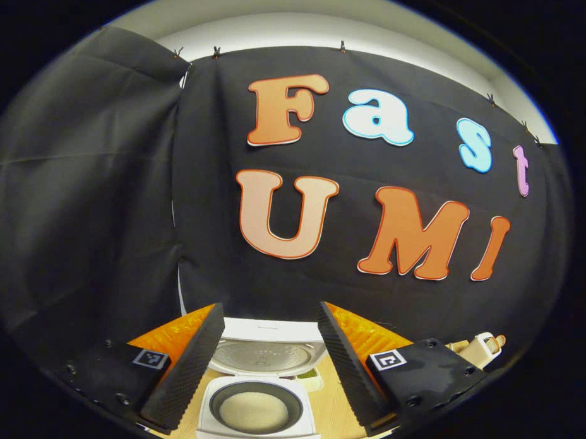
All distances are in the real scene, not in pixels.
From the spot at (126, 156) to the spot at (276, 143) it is 48.7 centimetres.
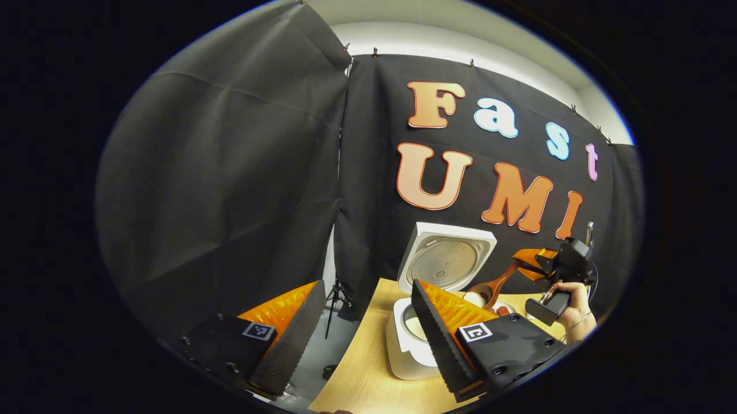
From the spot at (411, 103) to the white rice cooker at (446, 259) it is 77.3 centimetres.
